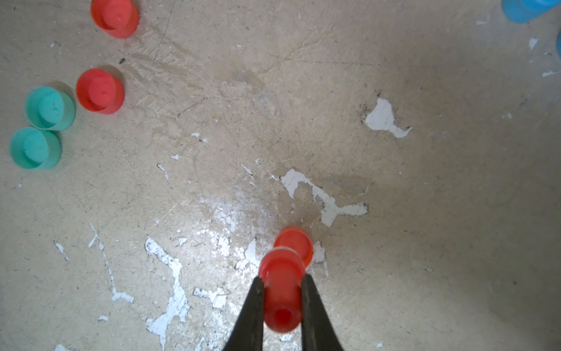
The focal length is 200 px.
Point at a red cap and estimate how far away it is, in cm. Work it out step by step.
Location: (100, 91)
Opposite edges: (87, 109), (112, 75)
Size in pixels = √((112 − 87)² + (109 − 75)²) = 42 px
Physical size ≈ 2.7 cm
Depth = focal length × physical size / size in pixels = 200 × 2.7 / 42 = 12.9 cm
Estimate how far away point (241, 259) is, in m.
0.137
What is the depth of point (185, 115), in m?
0.135
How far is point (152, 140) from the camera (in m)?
0.136
